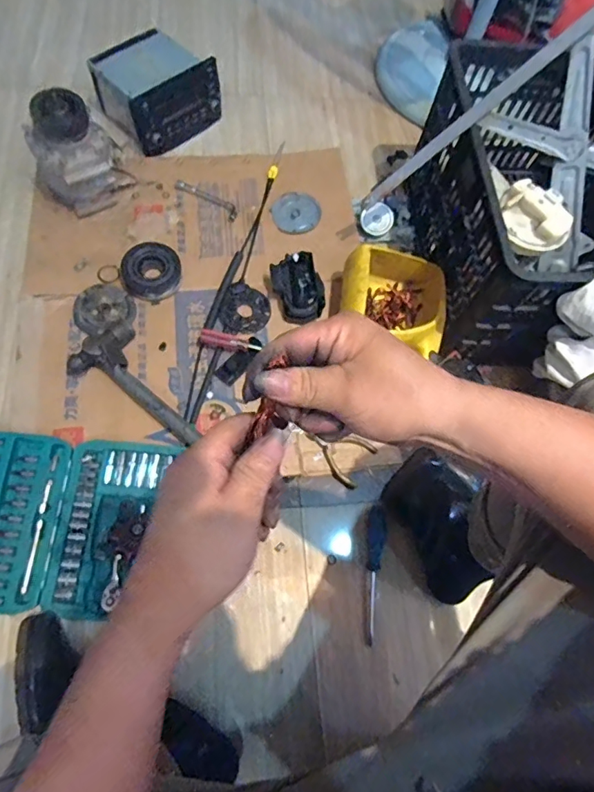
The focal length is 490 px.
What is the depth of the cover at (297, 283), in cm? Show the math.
Edge pixels: (286, 255), (311, 321)
True size: about 12.9 cm
Apparent size = sqrt((311 - 286)^2 + (321 - 255)^2) = 71 px
Depth = focal length * true size / apparent size = 490 * 12.9 / 71 = 89.0 cm
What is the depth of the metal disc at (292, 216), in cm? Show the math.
Edge pixels: (269, 212), (321, 212)
True size: about 10.6 cm
Apparent size = 321 - 269 = 52 px
Depth = focal length * true size / apparent size = 490 * 10.6 / 52 = 99.9 cm
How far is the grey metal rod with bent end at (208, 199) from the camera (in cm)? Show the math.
Edge pixels: (177, 180), (236, 216)
True size: about 14.1 cm
Apparent size = sqrt((236 - 177)^2 + (216 - 180)^2) = 69 px
Depth = focal length * true size / apparent size = 490 * 14.1 / 69 = 100.1 cm
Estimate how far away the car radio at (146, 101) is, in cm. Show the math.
Edge pixels: (103, 112), (215, 58)
True size: about 26.1 cm
Apparent size = sqrt((215 - 103)^2 + (112 - 58)^2) = 124 px
Depth = focal length * true size / apparent size = 490 * 26.1 / 124 = 103.1 cm
